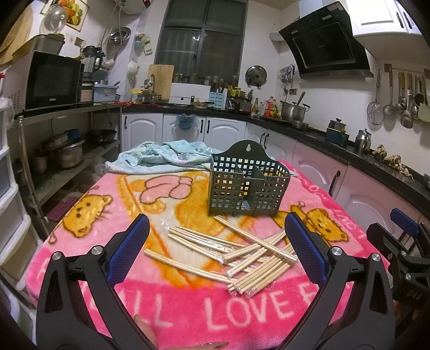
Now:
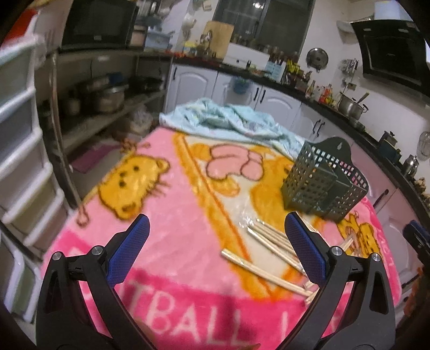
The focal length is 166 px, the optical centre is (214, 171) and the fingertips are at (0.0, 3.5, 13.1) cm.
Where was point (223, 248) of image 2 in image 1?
[145, 248]
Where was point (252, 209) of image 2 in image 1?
[175, 220]
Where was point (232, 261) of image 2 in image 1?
[153, 257]
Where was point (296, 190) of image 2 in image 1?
[211, 197]
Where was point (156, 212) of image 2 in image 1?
[100, 230]
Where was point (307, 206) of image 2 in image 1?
[230, 209]
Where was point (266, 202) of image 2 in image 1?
[189, 212]
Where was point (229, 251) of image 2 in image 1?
[150, 250]
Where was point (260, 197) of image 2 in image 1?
[184, 210]
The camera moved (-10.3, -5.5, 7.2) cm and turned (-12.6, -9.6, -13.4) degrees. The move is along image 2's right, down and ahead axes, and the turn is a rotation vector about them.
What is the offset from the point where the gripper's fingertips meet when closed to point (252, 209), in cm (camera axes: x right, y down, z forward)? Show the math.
Match in image 1: (175, 220)
Lens distortion: too large to triangulate
Estimated depth ≈ 28.0 cm
Right of the camera ≈ 6.6 cm
Down from the camera ≈ 6.7 cm
Offset = (right, down, depth) - fingertips = (6.6, 6.7, 28.0) - (0.0, 3.5, 13.1) = (6.6, 3.2, 14.9) cm
Between the fingers? no
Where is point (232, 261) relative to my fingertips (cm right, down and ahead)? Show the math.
Match in image 1: (153, 257)
Lens distortion: noticeable, but triangulation still works here
Without the rotation = (153, 257) rotated by (12.6, 9.6, 13.4) degrees = (174, 201)
Shift in y = 201 - 261 = -60 px
Pixels from centre = 201 - 171 = 30 px
Depth = (focal length · move down - pixels from centre · move ahead) / shift = (166 · (-5.5) - 30 · 7.2) / (-60) = (-913 - 216) / (-60) = -1129 / (-60) = 18.8 cm
Right of the camera ≈ 2.3 cm
Down from the camera ≈ 11.3 cm
Offset = (right, down, depth) - fingertips = (2.3, 11.3, 18.8) - (0.0, 3.5, 13.1) = (2.3, 7.8, 5.7) cm
Between the fingers? no
